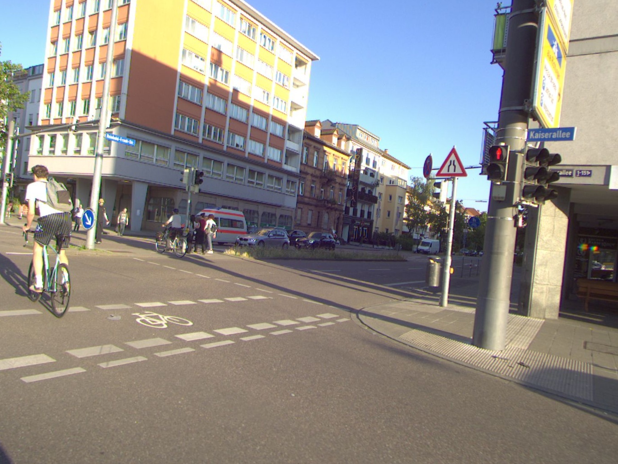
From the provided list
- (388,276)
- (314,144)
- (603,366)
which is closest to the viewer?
(603,366)

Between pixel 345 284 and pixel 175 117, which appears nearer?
pixel 345 284

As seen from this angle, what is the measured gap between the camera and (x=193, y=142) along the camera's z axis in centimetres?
4072

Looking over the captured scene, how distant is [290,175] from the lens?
2142 inches

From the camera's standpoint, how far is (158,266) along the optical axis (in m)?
12.6

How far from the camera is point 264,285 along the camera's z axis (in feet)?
39.1

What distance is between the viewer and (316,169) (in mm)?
59451

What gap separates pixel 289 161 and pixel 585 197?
4575 cm

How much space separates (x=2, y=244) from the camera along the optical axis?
507 inches

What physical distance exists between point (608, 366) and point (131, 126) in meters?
34.2

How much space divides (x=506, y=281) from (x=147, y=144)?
3453cm

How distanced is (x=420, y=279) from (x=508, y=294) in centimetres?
1346

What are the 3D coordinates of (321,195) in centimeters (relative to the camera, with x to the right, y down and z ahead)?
(171, -487, 6241)

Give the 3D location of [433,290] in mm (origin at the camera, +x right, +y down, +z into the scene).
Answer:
(4589, 2070, 16747)

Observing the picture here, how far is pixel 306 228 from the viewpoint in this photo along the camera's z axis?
58.8 m

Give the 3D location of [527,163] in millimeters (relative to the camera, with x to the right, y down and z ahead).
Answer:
(3350, -1022, 6997)

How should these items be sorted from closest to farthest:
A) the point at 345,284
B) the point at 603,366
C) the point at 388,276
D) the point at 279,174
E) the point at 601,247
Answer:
1. the point at 603,366
2. the point at 345,284
3. the point at 388,276
4. the point at 601,247
5. the point at 279,174

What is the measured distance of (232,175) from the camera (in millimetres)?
45236

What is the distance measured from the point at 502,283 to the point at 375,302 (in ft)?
15.2

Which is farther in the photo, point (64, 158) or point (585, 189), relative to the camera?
point (64, 158)

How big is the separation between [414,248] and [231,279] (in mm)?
61791

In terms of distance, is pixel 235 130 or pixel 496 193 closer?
pixel 496 193

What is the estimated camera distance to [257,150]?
4903cm
